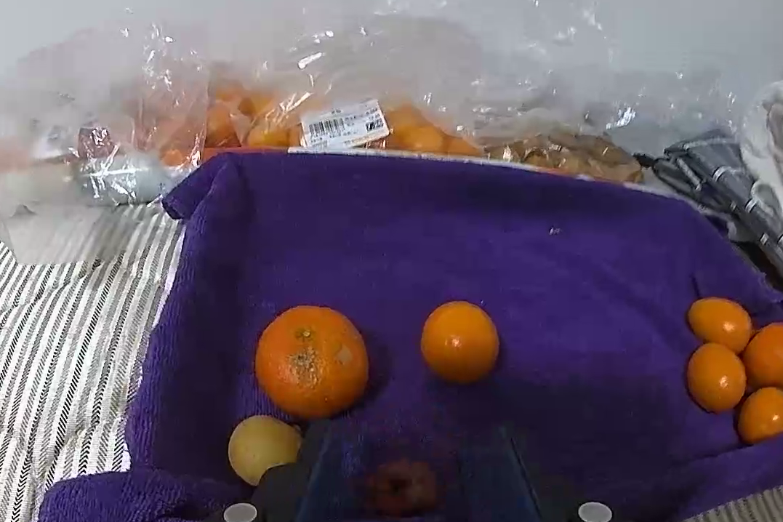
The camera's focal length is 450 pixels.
1. If I'm looking into the lens and want the yellow fruit at column 263, row 449 moved next to the smaller mandarin at column 459, row 340, do I move it to my right or left?
left
2. Say someone nudges the yellow fruit at column 263, row 449 straight away from the middle of the picture. Would it slide right or left?
left
